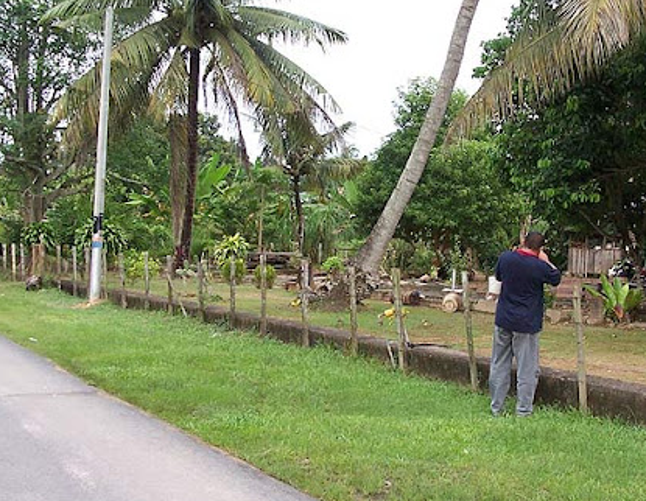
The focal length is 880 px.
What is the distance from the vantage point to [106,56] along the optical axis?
61.9 feet

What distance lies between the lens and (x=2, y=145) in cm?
3003

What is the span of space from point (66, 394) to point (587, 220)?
9.89 metres

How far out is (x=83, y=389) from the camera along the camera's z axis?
30.8 ft

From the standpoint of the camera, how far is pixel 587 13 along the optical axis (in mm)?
10258

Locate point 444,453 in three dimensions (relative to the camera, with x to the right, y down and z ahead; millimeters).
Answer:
(857, 1435, 6124)

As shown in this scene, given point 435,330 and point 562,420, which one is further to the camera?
point 435,330

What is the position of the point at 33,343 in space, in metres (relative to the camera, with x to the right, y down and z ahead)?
(-4.19, 1.35, 13.09)

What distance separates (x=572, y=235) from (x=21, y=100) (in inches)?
790

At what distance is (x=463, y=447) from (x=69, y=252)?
865 inches

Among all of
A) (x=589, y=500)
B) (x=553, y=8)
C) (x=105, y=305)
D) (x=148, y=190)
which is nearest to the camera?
(x=589, y=500)

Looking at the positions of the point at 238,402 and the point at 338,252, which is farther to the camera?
the point at 338,252

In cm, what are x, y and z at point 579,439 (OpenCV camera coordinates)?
(190, 140, 634)

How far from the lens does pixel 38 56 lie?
29.8m

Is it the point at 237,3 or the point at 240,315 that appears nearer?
the point at 240,315

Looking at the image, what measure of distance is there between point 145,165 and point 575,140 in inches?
813

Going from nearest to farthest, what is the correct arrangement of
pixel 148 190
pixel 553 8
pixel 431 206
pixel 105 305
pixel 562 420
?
pixel 562 420
pixel 553 8
pixel 105 305
pixel 431 206
pixel 148 190

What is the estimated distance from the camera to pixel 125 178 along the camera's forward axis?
3218 centimetres

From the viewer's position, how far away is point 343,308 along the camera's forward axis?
54.4 feet

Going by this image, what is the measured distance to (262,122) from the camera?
21395 mm

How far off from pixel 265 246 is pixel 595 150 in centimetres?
2017

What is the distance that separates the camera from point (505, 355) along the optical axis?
760cm

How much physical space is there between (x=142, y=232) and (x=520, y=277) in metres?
24.7
